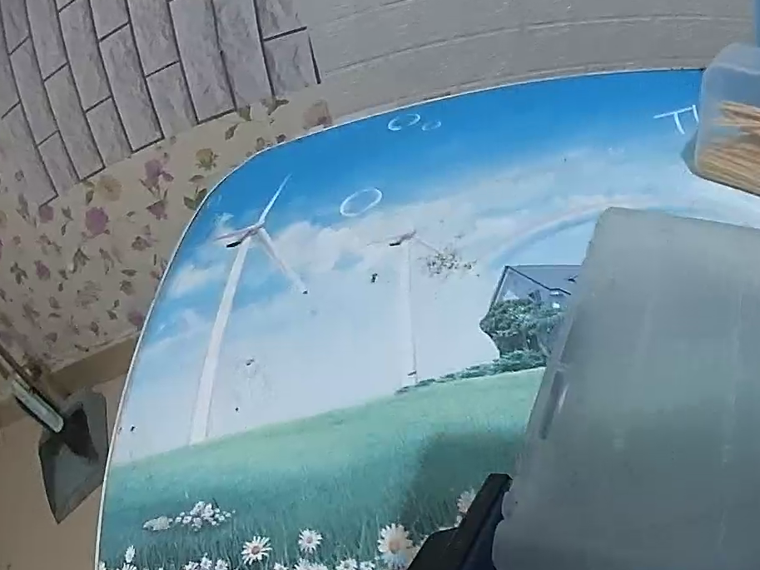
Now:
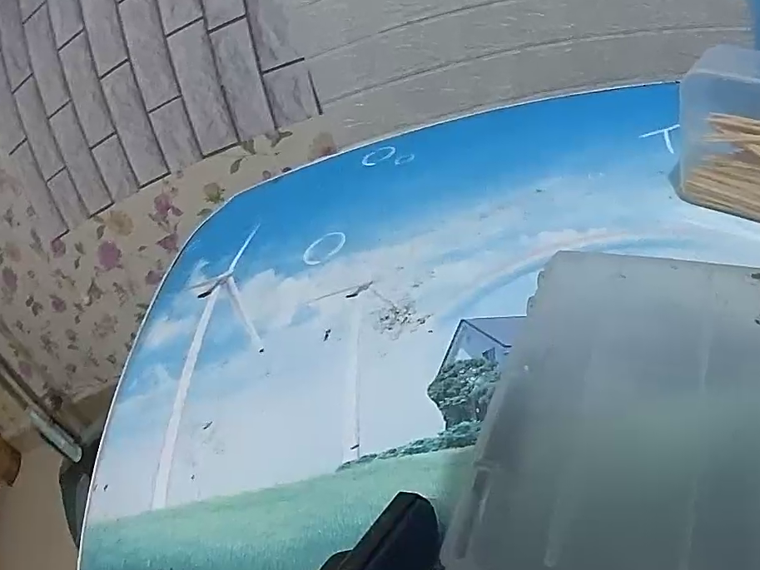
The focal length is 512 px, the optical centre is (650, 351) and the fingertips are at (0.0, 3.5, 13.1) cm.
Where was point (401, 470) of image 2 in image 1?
[459, 392]
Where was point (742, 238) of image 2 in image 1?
[749, 209]
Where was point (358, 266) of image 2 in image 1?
[398, 219]
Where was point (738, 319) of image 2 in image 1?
out of view
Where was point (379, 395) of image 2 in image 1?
[432, 330]
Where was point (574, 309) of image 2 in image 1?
[627, 256]
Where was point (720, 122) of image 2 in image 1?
[731, 110]
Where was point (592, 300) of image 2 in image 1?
[642, 249]
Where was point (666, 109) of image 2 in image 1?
[675, 94]
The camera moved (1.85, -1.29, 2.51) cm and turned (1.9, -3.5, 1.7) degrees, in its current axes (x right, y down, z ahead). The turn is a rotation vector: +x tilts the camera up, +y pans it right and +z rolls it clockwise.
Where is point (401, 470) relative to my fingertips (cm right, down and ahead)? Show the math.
Same point in image 1: (459, 392)
Lens distortion: too large to triangulate
Depth ≈ 12.0 cm
Right of the camera ≈ -6.5 cm
Down from the camera ≈ 3.1 cm
Offset = (right, down, depth) - fingertips = (-6.5, 3.1, 12.0) - (0.0, 3.5, 13.1) = (-6.5, -0.4, -1.1) cm
Between the fingers? no
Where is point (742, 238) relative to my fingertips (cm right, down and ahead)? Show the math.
Same point in image 1: (749, 209)
Lens distortion: small
Corrected for the turn = (749, 209) rotated by (-1.9, 3.5, -1.7) degrees = (777, 222)
Disparity in x = 777 - 742 = 35 px
Pixels from centre = 777 - 650 = 127 px
Depth = (focal length × move right - pixels from centre × move ahead) / disparity = (512 × 1.85 - 127 × 2.51) / 35 = (947.2 - 318.77) / 35 = 628.43 / 35 = 18.0 cm
Right of the camera ≈ 3.3 cm
Down from the camera ≈ -4.1 cm
Offset = (right, down, depth) - fingertips = (3.3, -4.1, 18.0) - (0.0, 3.5, 13.1) = (3.3, -7.6, 4.9) cm
Between the fingers? no
